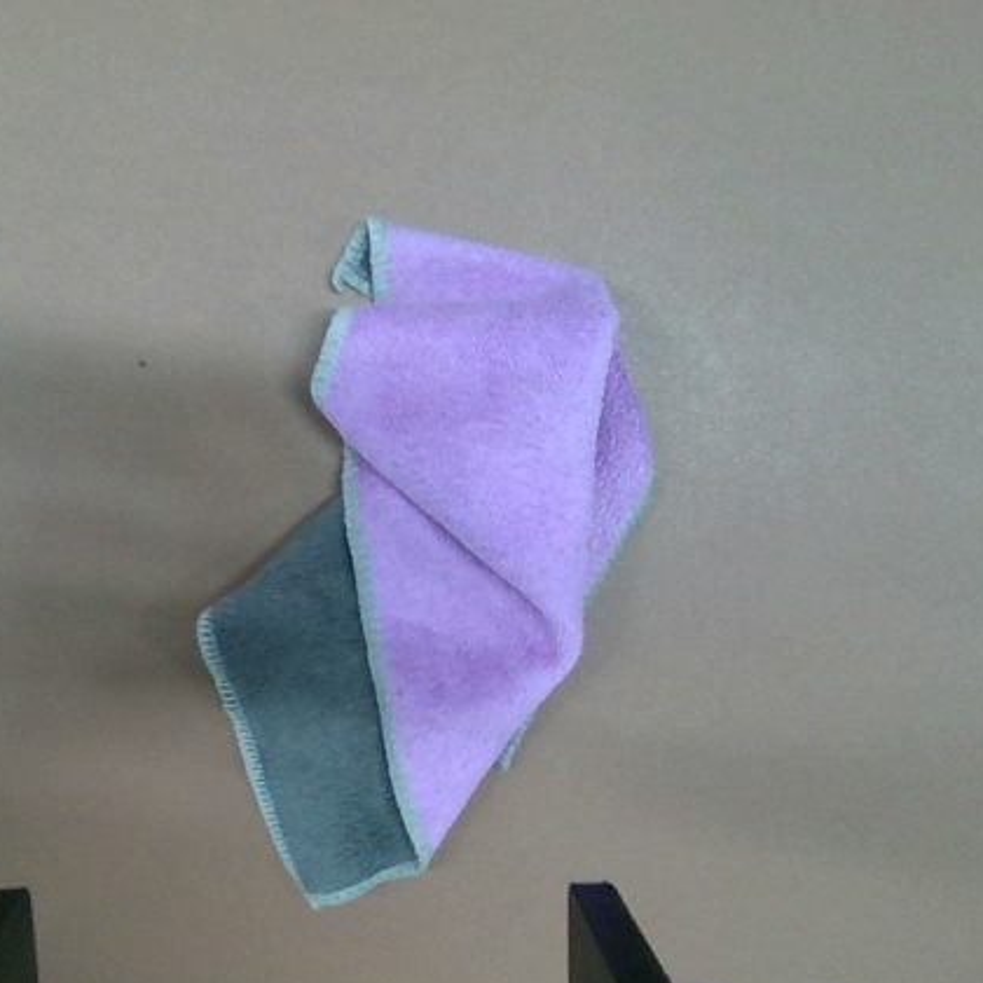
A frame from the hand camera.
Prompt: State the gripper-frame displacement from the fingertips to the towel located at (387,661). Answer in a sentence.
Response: The towel is 2.0 cm right, 1.1 cm up and 14.5 cm forward.

